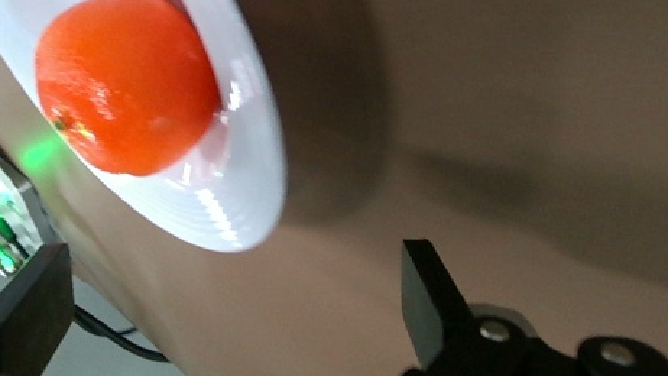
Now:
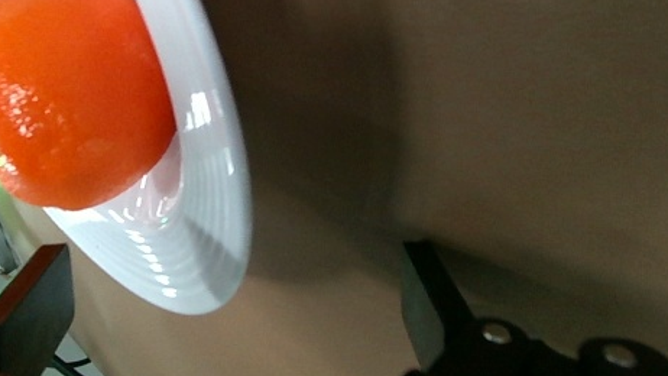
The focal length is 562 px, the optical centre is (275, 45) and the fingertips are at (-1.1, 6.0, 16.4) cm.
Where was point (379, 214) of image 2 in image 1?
[379, 143]
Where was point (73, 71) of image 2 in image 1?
[141, 69]
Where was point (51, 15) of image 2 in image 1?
[121, 28]
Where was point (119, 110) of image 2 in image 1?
[177, 97]
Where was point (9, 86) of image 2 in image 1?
[96, 83]
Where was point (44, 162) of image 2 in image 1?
[124, 139]
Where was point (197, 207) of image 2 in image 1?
[241, 165]
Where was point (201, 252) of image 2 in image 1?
[245, 200]
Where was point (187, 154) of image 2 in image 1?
[232, 126]
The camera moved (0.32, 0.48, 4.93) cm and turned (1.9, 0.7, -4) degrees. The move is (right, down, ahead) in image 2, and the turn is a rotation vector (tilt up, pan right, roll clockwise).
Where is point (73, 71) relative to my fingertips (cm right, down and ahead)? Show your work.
In image 1: (141, 69)
Lens distortion: small
Corrected for the turn = (141, 69) rotated by (-1.9, -0.7, 4) degrees = (131, 78)
Shift in x = 131 − 73 = 58 px
Pixels from centre = 131 − 275 = -144 px
Depth = (focal length × move right − pixels from centre × move ahead) / shift = (562 × 0.32 − (-144) × 4.93) / 58 = (179.84 − (-709.92)) / 58 = 889.76 / 58 = 15.3 cm
Right of the camera = (x − centre x) × depth / focal length = (73 − 275) × 15.3 / 562 = -5.5 cm
Down from the camera = (y − centre y) × depth / focal length = (71 − 45) × 15.3 / 562 = 0.7 cm
Offset = (right, down, depth) − fingertips = (-5.5, 0.7, 15.3) − (-1.1, 6.0, 16.4) = (-4.4, -5.3, -1.1) cm
Is that point where the fingertips would close? no
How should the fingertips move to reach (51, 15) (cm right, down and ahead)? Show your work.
In image 1: (121, 28)
Lens distortion: small
Corrected for the turn = (121, 28) rotated by (-1.9, -0.7, 4) degrees = (115, 36)
Shift in x = 115 − 51 = 64 px
Pixels from centre = 115 − 275 = -160 px
Depth = (focal length × move right − pixels from centre × move ahead) / shift = (562 × 0.32 − (-160) × 4.93) / 64 = (179.84 − (-788.8)) / 64 = 968.64 / 64 = 15.1 cm
Right of the camera = (x − centre x) × depth / focal length = (51 − 275) × 15.1 / 562 = -6.0 cm
Down from the camera = (y − centre y) × depth / focal length = (15 − 45) × 15.1 / 562 = -0.8 cm
Offset = (right, down, depth) − fingertips = (-6.0, -0.8, 15.1) − (-1.1, 6.0, 16.4) = (-4.9, -6.8, -1.3) cm
Is that point where the fingertips would close? no
